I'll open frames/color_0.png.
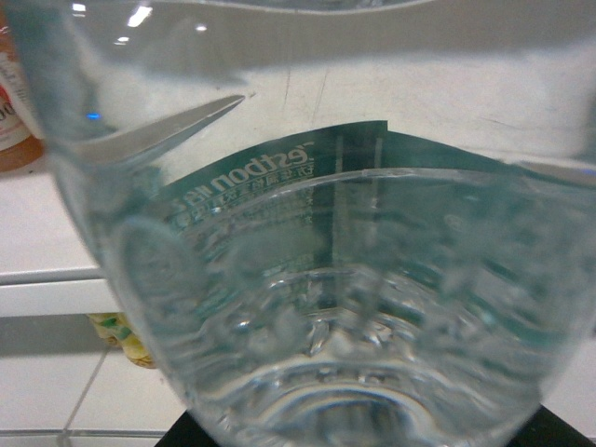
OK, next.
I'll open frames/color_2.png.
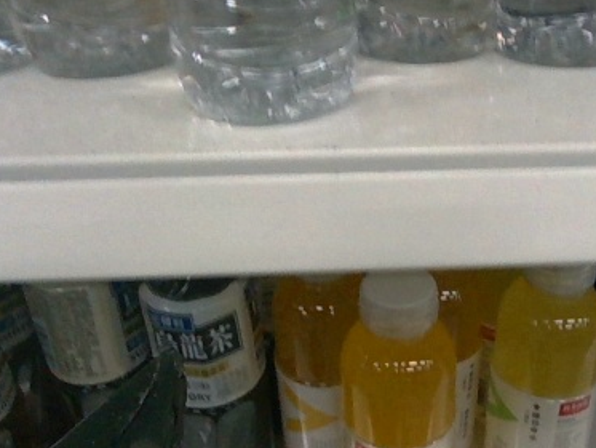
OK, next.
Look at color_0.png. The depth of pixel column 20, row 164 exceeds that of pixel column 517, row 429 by 32 centimetres.
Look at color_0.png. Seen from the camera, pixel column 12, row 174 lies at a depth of 39 centimetres.
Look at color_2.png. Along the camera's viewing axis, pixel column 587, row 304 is 34 centimetres out.
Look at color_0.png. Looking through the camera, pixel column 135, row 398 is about 49 centimetres away.
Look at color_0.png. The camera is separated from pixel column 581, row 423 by 39 centimetres.
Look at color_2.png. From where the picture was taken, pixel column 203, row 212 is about 19 centimetres away.
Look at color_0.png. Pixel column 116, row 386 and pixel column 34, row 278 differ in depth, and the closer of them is pixel column 34, row 278.
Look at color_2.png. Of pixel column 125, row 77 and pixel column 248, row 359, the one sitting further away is pixel column 248, row 359.
